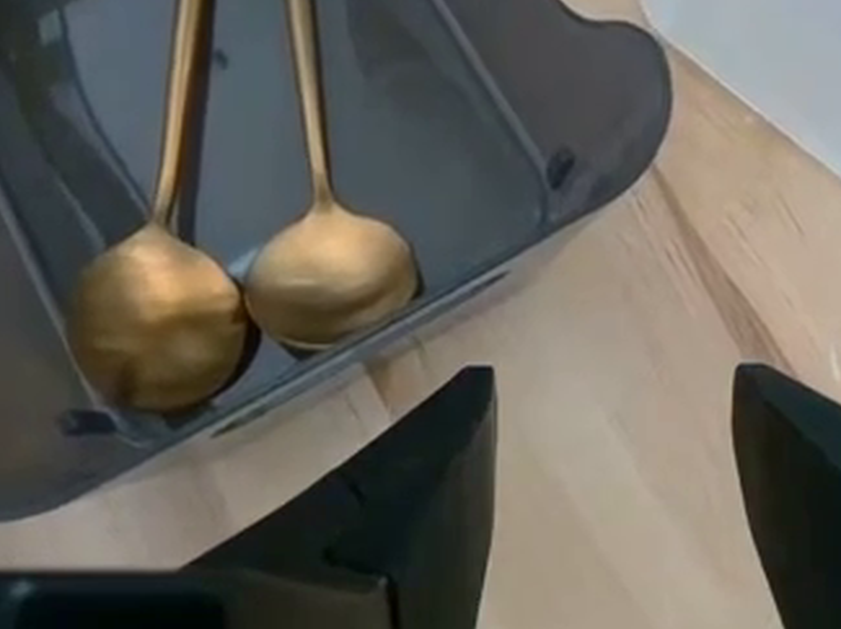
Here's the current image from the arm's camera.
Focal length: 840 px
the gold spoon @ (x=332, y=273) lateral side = left
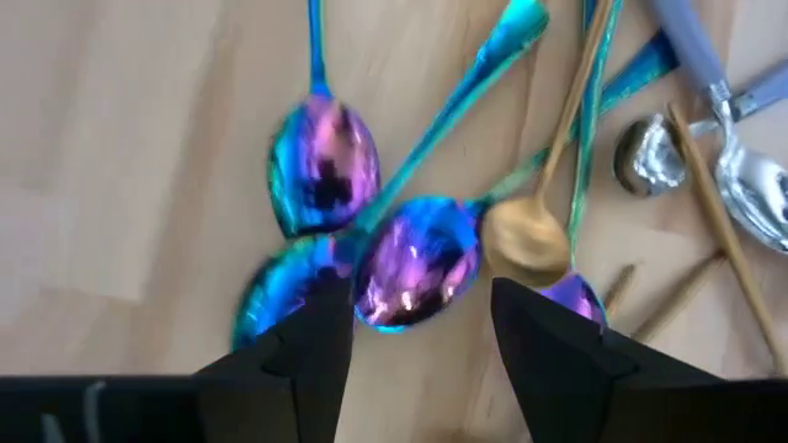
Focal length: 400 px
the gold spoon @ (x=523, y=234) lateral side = right
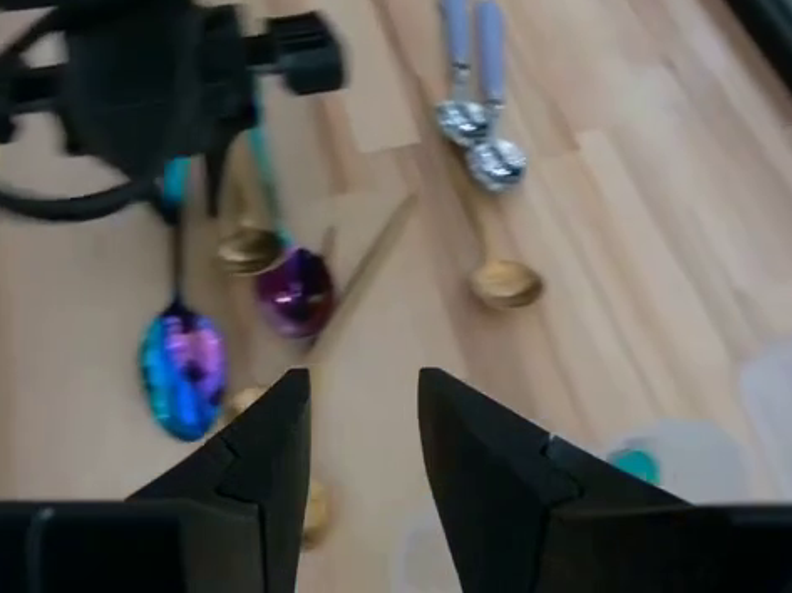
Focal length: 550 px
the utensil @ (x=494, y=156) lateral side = right
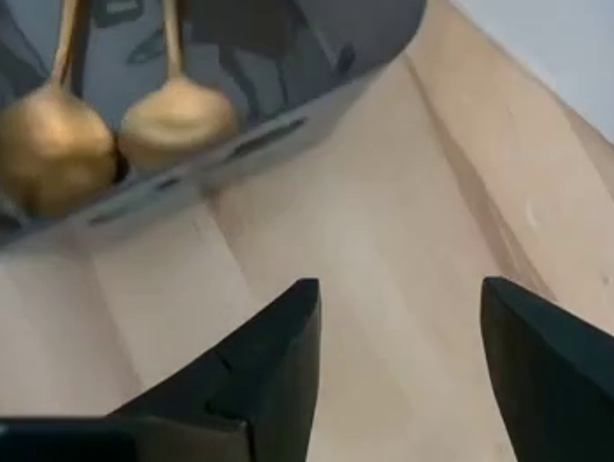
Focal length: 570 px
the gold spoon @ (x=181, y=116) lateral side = left
